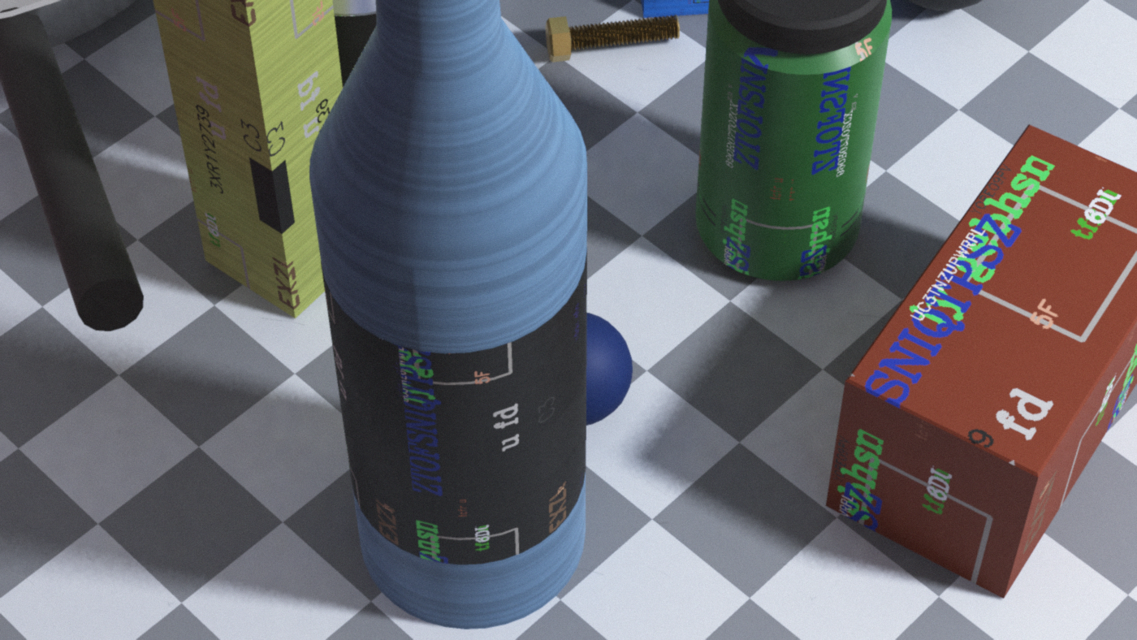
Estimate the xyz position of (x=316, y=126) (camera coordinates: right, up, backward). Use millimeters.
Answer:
(-85, 65, -773)

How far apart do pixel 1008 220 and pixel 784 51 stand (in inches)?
3.74

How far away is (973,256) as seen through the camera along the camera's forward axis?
29.57 inches

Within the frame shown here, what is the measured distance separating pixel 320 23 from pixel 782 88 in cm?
15.3

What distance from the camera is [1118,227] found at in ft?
2.489

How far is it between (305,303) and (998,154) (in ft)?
0.887

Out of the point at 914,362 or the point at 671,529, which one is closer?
the point at 914,362

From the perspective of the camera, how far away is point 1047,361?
0.725m

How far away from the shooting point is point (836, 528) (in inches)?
30.44

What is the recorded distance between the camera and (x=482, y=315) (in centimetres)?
62.0

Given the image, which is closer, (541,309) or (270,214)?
(541,309)

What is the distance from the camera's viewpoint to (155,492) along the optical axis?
0.783 meters

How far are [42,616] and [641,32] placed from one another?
32.9cm

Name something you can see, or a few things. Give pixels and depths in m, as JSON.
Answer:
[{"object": "bolt", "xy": [606, 34], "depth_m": 0.902}]

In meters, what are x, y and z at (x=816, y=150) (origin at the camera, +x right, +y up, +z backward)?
(0.084, 0.057, -0.777)

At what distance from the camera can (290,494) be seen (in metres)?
0.782

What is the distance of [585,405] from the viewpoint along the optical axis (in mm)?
708
